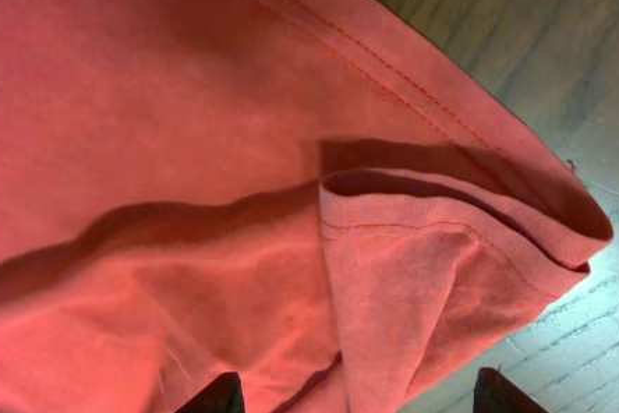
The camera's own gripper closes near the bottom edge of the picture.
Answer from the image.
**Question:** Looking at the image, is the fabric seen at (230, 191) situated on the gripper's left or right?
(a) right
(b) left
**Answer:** (b)

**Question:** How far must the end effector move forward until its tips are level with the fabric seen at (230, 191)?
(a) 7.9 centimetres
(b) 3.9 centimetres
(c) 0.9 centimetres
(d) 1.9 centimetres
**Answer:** (a)

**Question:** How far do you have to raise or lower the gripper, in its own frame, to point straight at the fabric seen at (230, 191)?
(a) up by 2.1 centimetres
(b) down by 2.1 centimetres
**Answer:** (a)

